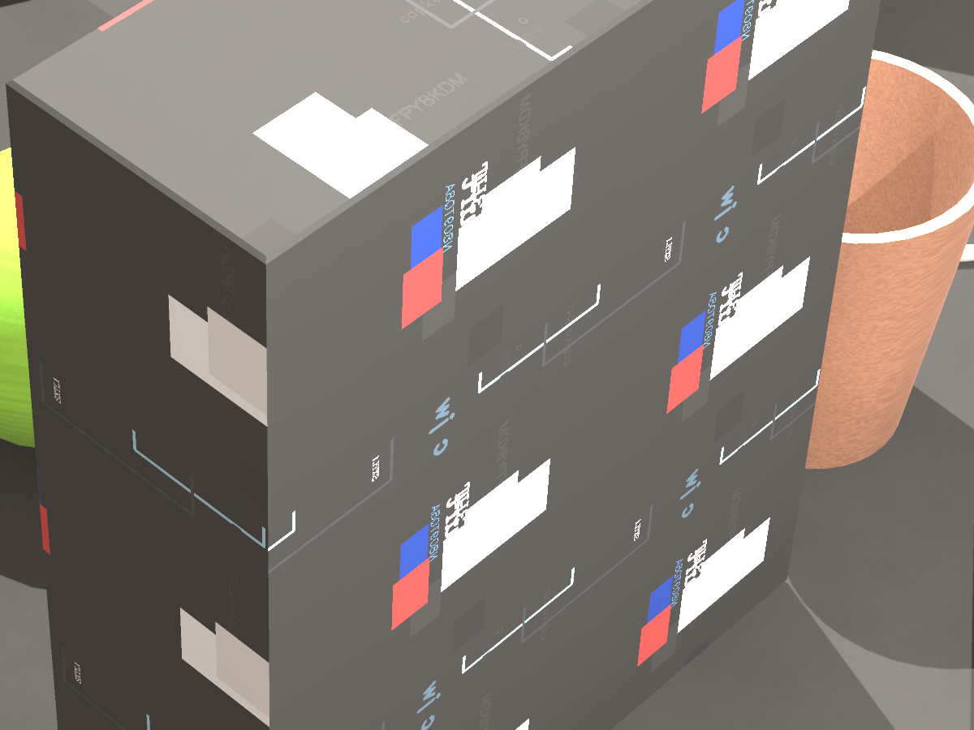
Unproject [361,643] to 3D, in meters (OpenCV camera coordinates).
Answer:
(-0.023, 0.050, 0.599)

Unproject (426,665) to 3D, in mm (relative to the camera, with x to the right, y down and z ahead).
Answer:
(-11, 57, 624)

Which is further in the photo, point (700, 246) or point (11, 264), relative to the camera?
point (11, 264)

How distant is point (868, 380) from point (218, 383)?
24.2cm

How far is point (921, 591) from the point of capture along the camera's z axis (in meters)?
0.742

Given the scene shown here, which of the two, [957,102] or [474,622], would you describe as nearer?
[474,622]

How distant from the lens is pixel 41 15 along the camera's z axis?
0.870 meters

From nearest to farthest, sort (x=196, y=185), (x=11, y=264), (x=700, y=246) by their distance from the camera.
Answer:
(x=196, y=185), (x=700, y=246), (x=11, y=264)

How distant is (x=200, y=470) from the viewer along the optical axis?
557 millimetres

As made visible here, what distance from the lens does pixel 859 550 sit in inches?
29.52

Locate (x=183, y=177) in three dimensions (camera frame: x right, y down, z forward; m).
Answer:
(-0.048, -0.030, 0.520)

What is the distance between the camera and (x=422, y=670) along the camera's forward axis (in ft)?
2.047

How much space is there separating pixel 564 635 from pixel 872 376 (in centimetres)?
11.7

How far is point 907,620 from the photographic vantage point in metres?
0.736

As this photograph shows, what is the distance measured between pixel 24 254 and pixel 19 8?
323 mm

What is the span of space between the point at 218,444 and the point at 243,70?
0.203 feet

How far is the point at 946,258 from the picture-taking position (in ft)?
2.365

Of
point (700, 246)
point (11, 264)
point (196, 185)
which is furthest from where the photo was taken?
point (11, 264)

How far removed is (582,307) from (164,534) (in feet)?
0.280

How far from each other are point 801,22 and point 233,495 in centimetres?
14.0

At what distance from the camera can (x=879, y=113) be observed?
753 mm

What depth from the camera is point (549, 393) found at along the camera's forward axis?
1.982 ft
